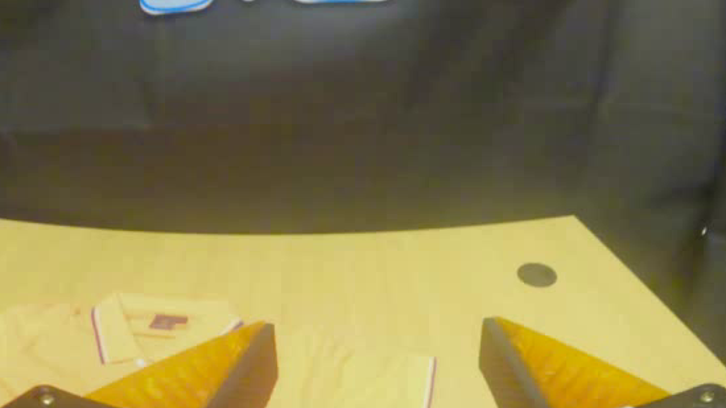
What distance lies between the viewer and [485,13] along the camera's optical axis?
510 mm

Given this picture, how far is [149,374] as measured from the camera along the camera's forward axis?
10.6cm

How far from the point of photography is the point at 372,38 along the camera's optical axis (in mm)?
515

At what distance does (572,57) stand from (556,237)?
1.020ft

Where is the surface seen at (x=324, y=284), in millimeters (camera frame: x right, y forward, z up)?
(-49, 524, -116)

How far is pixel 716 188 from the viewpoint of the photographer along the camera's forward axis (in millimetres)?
533

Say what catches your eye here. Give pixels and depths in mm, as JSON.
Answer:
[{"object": "wooden table", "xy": [350, 267], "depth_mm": 559}]

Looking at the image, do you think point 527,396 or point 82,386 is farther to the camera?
point 82,386

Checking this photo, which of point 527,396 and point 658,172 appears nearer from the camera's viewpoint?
point 527,396

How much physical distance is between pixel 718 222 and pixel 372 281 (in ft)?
1.89

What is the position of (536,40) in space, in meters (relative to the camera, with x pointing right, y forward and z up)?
(0.252, 0.531, 0.262)

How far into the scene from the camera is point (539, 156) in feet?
2.04

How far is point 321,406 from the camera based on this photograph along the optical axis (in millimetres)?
347

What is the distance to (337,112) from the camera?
0.56 metres

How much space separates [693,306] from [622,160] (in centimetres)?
33.5

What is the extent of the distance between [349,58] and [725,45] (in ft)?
2.00

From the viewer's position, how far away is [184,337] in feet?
1.35

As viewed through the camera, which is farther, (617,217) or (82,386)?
(617,217)
